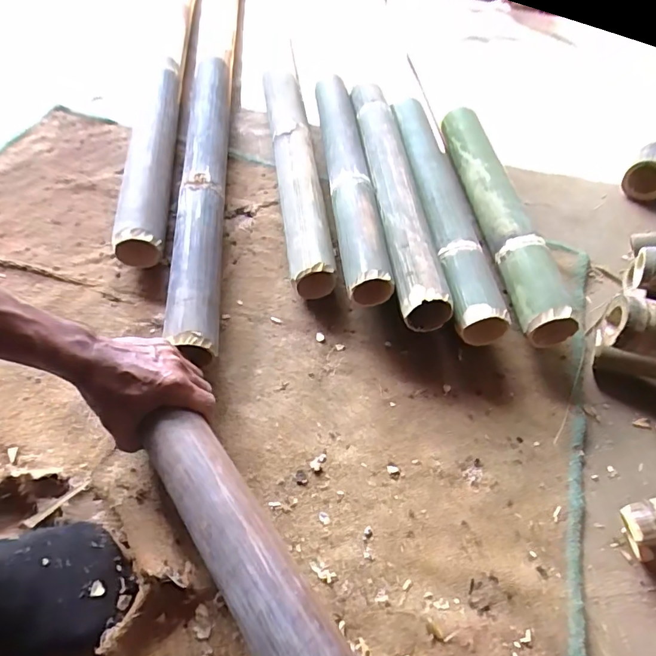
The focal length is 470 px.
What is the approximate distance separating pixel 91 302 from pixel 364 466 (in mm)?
417

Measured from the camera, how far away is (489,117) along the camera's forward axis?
46.47 inches

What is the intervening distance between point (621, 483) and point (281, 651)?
42.2cm

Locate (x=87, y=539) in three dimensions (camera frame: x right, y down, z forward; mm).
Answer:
(-235, 207, 458)

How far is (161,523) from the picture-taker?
0.466 meters

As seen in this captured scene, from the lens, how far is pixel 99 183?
29.03 inches

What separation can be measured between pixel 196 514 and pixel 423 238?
41.5cm

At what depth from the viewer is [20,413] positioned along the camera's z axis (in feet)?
1.751

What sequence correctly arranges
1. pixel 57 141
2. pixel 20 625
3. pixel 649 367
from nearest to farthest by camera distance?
pixel 20 625 → pixel 649 367 → pixel 57 141

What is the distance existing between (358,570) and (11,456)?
0.388 meters

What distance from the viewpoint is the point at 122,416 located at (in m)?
0.466

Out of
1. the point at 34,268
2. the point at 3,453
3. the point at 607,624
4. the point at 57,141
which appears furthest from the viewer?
the point at 57,141

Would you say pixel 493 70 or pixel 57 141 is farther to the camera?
pixel 493 70

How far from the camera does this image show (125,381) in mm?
454

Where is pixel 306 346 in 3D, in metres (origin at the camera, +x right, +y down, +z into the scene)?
(-0.028, 0.024, 0.610)

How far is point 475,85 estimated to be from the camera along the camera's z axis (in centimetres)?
110.6

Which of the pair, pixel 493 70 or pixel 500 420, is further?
pixel 493 70

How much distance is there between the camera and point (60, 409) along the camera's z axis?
54.2 centimetres

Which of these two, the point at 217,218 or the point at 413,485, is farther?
the point at 217,218

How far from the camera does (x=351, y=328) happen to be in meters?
0.631

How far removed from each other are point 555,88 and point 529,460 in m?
1.037

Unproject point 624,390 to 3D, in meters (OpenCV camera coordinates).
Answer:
(0.381, 0.080, 0.601)

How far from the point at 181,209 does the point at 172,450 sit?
1.150 feet
